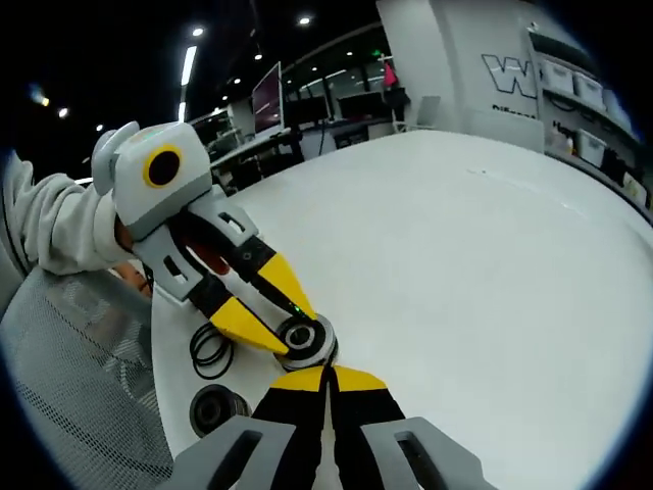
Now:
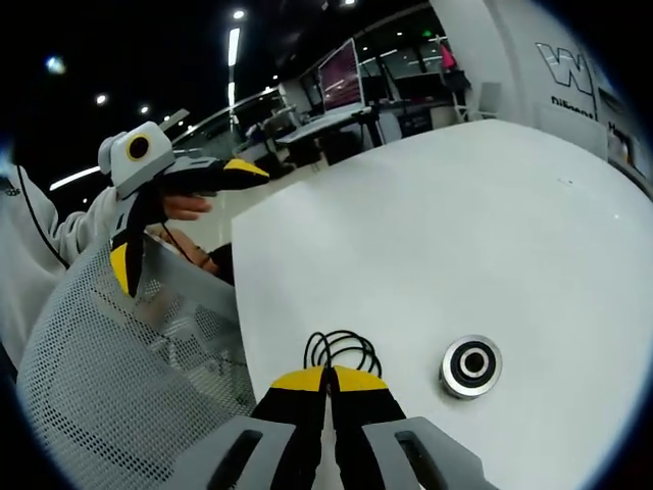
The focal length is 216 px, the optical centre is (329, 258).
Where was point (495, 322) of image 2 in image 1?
[346, 304]
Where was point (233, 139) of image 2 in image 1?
hidden
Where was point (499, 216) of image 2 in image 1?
[381, 212]
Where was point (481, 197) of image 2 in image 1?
[368, 197]
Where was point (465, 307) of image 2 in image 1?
[317, 292]
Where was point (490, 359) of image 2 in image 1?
[316, 333]
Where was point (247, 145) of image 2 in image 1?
hidden
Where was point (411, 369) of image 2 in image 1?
hidden
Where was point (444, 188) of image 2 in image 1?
[335, 194]
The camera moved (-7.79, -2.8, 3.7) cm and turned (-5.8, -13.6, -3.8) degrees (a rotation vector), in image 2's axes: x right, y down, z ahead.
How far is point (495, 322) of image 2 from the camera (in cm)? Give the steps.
Same point in image 1: (346, 304)
Lens distortion: too large to triangulate
Depth ≈ 12.6 cm
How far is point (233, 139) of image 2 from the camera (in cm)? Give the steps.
Same point in image 1: hidden, so can't triangulate
Depth ≈ 413.2 cm
